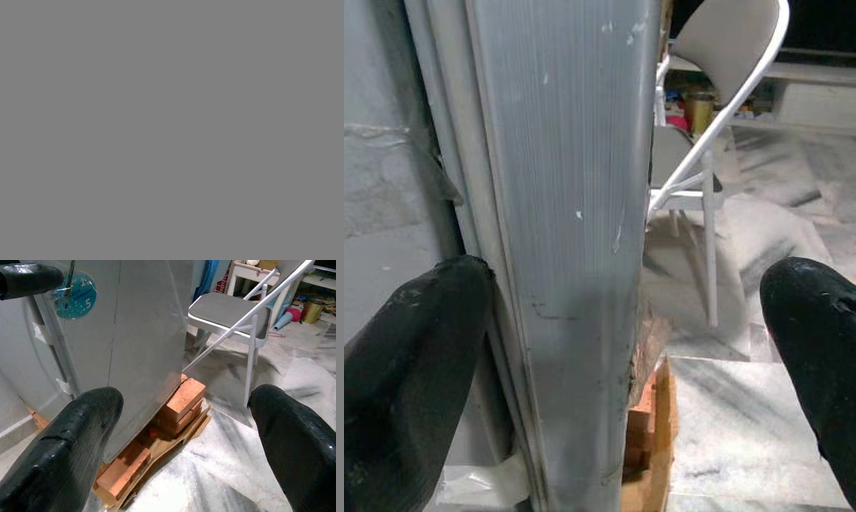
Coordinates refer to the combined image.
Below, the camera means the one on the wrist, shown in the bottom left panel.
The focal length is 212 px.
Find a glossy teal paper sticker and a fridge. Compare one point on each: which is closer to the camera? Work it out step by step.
Glossy teal paper sticker: at (78, 295), depth ≈ 31.8 cm
Fridge: at (142, 338), depth ≈ 51.4 cm
Compare the depths: 31.8 < 51.4
Answer: glossy teal paper sticker
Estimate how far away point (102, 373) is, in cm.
44.0
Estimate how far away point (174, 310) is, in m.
0.606
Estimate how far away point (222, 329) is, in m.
0.904
